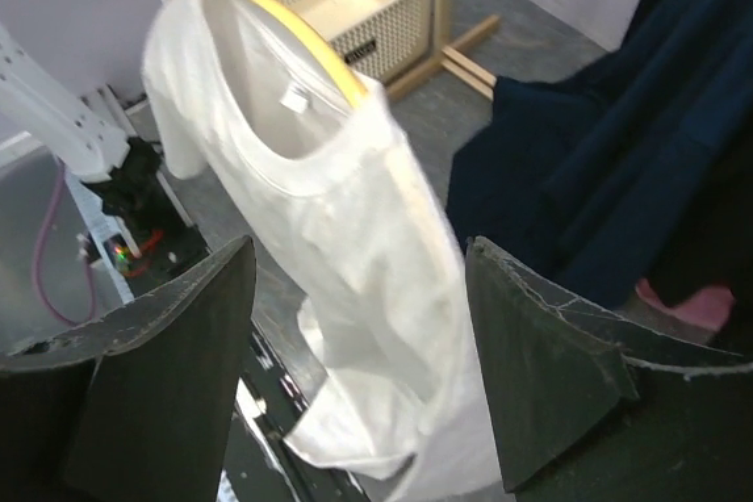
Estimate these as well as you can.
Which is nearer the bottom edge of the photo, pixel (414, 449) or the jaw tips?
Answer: pixel (414, 449)
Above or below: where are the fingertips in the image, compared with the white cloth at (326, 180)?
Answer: below
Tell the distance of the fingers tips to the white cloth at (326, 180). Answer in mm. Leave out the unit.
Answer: 94
